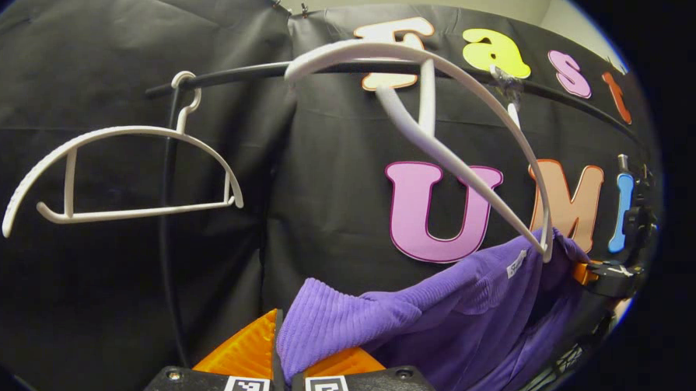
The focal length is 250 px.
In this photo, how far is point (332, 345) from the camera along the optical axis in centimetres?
9.1

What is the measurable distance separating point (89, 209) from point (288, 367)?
376 millimetres

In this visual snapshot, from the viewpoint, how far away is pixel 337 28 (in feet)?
2.437

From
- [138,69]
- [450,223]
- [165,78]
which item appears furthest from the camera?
[450,223]

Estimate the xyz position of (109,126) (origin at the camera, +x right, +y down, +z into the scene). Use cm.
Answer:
(-35.4, -12.6, 23.4)

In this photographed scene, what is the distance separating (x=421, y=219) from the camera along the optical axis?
60.8 cm

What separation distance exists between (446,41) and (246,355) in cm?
90.0

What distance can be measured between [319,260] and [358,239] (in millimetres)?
135

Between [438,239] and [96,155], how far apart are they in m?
0.725

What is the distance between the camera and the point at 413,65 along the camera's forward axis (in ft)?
0.665

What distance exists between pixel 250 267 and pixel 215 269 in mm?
151

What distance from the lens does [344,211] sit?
2.188 ft

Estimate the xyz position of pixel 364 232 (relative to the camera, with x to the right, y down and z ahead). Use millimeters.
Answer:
(45, 108, 647)

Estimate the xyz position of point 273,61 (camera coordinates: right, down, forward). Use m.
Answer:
(-0.212, -0.489, 0.663)

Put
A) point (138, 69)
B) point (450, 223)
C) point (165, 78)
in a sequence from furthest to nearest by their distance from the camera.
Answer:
1. point (450, 223)
2. point (165, 78)
3. point (138, 69)

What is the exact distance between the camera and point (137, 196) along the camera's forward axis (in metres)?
0.296

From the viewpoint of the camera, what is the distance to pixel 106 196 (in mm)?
240

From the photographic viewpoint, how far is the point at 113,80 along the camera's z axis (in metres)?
0.224

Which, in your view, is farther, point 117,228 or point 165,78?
point 165,78

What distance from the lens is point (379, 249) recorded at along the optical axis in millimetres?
634

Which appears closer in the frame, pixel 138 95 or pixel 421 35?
pixel 138 95

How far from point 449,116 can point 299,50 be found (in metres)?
0.607

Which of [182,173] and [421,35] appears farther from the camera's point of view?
[421,35]
